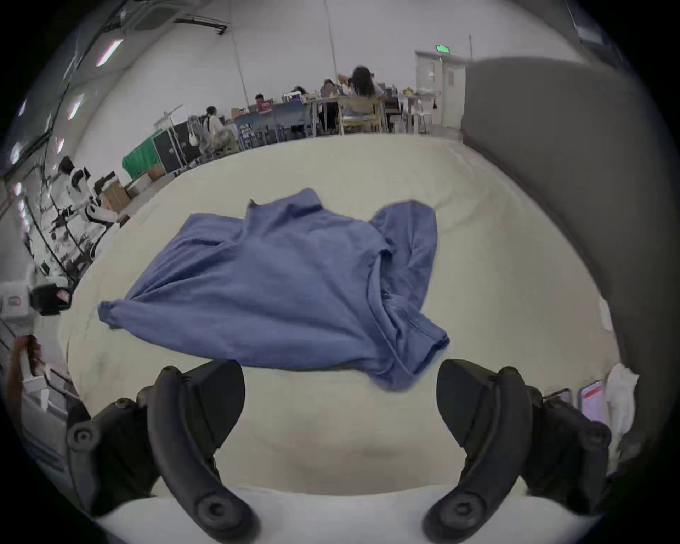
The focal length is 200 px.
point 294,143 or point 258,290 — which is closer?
point 258,290

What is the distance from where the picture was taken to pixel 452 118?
4.030 meters

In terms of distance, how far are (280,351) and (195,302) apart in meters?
0.187

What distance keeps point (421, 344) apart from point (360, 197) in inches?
14.06

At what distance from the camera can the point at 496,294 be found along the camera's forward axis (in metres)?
0.247

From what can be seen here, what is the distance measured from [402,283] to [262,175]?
2.121 feet

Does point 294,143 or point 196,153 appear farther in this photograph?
point 196,153

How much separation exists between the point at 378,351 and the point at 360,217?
0.896ft

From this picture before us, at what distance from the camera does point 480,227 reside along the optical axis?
348 mm

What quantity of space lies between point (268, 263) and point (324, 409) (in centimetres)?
22.5

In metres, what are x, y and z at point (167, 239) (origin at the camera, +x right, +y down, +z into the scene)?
(-0.512, -0.097, 0.452)

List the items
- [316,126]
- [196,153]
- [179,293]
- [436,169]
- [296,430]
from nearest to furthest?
[296,430] < [179,293] < [436,169] < [316,126] < [196,153]

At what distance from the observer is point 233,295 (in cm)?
27.7

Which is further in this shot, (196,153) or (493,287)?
(196,153)

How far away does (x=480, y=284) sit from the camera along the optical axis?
0.864ft

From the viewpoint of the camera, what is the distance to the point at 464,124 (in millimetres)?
783

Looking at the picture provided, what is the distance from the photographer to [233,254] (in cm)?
34.0

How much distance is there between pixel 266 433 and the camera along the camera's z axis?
0.540 ft

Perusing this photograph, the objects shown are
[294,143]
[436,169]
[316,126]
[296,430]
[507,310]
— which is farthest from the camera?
[316,126]

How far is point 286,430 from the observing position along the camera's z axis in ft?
0.550

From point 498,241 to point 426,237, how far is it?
171mm

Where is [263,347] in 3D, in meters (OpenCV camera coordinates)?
(-0.093, 0.092, 0.224)

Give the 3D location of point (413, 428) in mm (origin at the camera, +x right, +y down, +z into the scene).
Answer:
(76, 161, 159)
